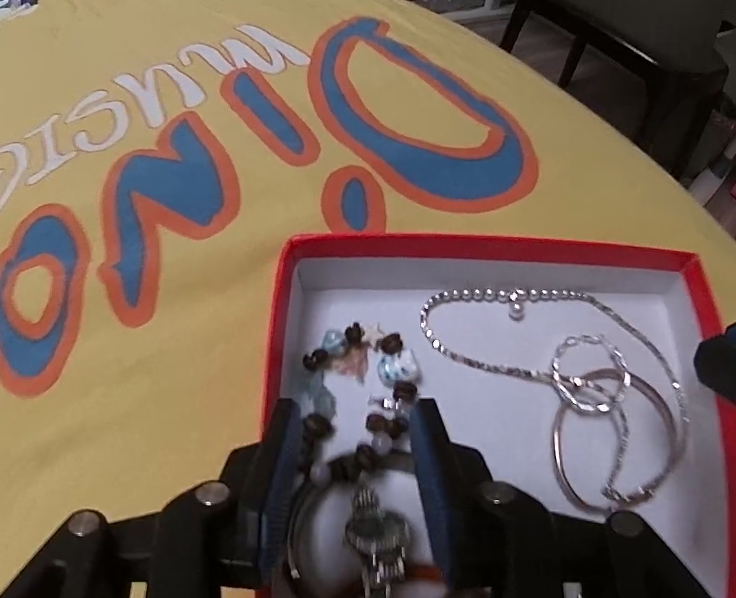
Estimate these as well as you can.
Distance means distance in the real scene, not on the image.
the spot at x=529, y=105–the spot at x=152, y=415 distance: 32 centimeters
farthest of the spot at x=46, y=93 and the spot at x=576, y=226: The spot at x=46, y=93
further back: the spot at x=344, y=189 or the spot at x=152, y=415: The spot at x=344, y=189
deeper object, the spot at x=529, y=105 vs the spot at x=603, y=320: The spot at x=529, y=105
